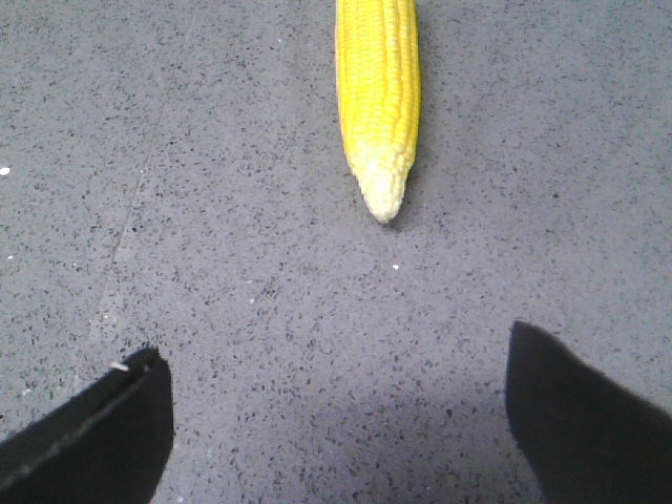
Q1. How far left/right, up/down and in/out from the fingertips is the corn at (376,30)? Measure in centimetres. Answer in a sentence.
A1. The displacement from the fingertips to the corn in the end-effector frame is 2.0 centimeters to the right, 7.8 centimeters up and 21.8 centimeters forward.

